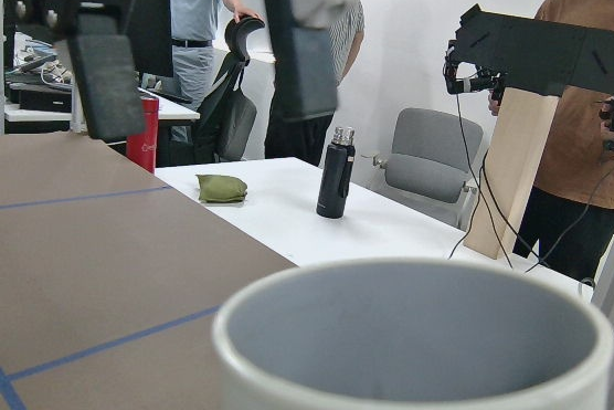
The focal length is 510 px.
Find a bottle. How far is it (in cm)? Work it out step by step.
Pixel: (339, 153)
Edges: (329, 217), (344, 128)
Span in pixels = sqrt((344 - 329)^2 + (217 - 128)^2) = 90 px
Physical span ≈ 22.6 cm
Distance from the camera = focal length * physical span / span in pixels = 510 * 22.6 / 90 = 128.1 cm
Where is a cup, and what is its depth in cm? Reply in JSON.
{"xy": [369, 360], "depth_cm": 15.3}
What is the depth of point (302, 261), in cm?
103.1
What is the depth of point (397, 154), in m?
2.612
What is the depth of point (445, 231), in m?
1.353
